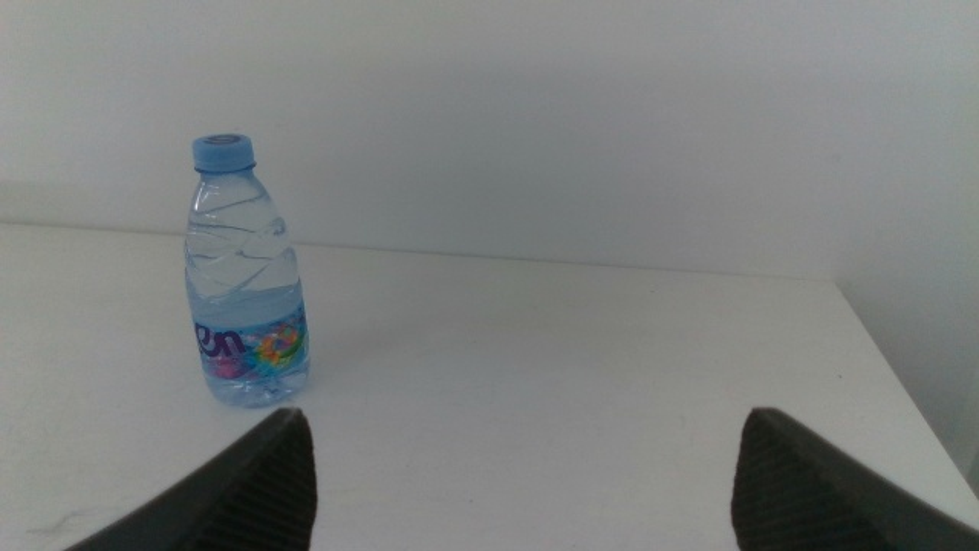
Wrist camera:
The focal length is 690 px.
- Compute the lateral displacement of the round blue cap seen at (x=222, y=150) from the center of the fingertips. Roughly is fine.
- 15cm left
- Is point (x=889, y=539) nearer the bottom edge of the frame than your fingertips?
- Yes
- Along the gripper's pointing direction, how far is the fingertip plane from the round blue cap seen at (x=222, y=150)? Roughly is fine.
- Approx. 28cm
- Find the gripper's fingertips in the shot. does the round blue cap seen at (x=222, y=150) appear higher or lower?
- Higher
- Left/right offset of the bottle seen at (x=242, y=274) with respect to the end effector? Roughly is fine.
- 15cm left
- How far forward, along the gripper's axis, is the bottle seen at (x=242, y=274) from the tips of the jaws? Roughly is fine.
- Approx. 27cm
